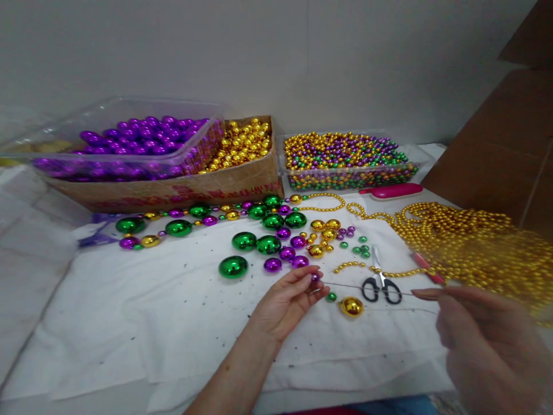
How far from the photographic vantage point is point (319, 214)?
1.679 feet

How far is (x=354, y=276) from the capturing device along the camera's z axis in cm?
36.2

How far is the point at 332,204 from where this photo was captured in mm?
540

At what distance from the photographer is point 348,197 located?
0.566 m

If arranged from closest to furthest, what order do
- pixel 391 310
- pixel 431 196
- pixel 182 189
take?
pixel 391 310
pixel 182 189
pixel 431 196

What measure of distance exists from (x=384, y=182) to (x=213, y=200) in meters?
0.529

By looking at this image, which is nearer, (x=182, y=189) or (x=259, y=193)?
(x=182, y=189)

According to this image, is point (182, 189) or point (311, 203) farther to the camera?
point (311, 203)

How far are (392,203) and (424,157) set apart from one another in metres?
0.203

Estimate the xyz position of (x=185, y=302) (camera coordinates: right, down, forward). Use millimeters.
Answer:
(-170, 238, 369)

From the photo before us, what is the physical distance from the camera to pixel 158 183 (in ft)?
1.430

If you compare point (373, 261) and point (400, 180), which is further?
point (400, 180)

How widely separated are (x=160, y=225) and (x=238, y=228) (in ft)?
0.750

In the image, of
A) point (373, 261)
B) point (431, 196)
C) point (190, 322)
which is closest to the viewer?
point (190, 322)

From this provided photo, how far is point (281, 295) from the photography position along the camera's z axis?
26.4cm

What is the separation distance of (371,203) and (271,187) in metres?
0.302

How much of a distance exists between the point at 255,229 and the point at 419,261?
386 mm

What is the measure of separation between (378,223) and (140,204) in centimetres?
64.3

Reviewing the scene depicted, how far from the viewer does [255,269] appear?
40.0 cm

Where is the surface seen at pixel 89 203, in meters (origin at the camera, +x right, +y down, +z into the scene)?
(-0.500, -0.015, 0.556)

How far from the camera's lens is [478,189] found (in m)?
0.412

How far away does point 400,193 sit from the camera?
1.754 ft

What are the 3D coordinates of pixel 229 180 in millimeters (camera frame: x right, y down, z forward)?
(-111, -87, 457)
